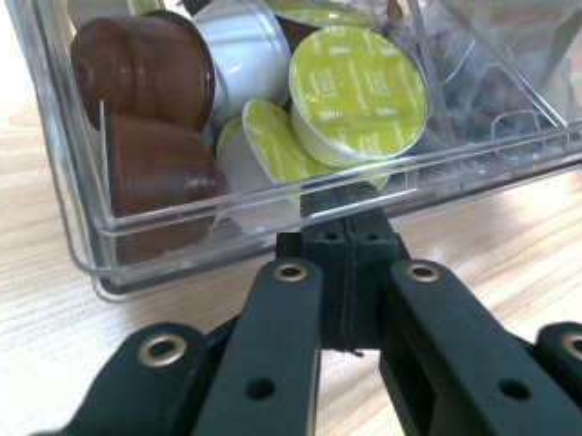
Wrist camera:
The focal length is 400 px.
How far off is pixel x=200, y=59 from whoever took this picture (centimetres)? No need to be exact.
14 centimetres
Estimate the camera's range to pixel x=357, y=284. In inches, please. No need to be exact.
4 inches
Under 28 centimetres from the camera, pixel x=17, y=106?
yep
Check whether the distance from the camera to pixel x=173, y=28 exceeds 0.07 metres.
yep
